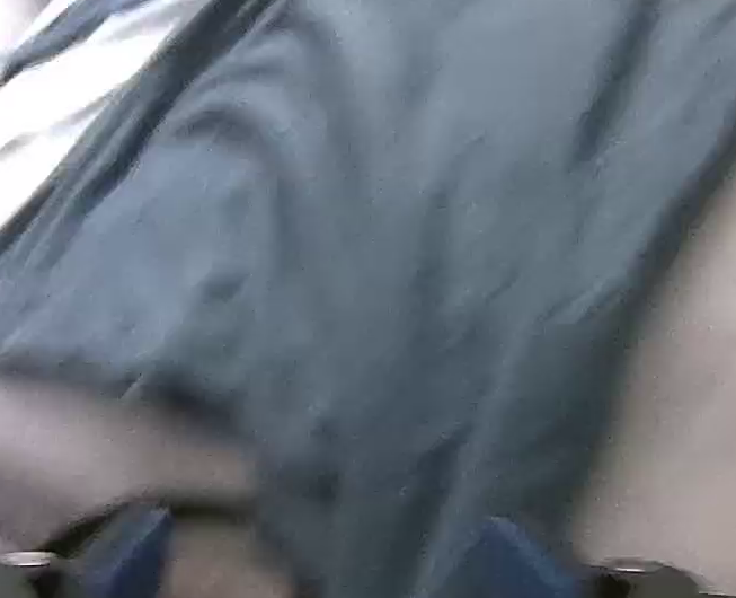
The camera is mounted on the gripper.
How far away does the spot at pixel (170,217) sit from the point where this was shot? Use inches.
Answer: ~15.6 in
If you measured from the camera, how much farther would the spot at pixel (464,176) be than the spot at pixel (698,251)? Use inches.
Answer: ~2.4 in
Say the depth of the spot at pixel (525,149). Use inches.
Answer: ~11.4 in
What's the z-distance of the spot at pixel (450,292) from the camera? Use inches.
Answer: ~10.6 in
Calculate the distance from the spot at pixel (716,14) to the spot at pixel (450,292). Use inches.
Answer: ~5.7 in
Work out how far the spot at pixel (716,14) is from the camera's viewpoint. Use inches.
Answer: ~11.0 in
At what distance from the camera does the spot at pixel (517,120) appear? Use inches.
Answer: ~11.8 in
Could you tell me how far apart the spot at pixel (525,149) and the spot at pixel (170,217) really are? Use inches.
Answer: ~7.2 in
